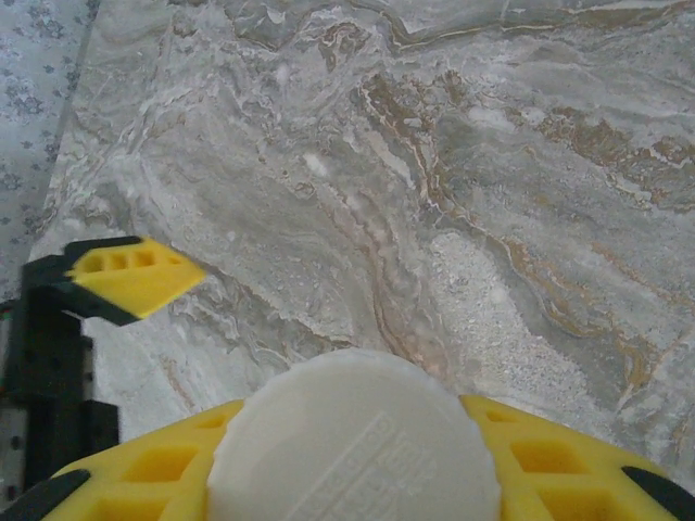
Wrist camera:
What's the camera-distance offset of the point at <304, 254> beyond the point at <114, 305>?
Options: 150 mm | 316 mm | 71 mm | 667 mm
150 mm
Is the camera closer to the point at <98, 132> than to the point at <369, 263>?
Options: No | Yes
No
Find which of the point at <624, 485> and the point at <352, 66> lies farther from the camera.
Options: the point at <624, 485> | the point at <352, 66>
the point at <352, 66>
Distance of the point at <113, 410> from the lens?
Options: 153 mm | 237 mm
237 mm
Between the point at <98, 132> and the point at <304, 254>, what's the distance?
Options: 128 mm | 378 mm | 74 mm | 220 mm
378 mm
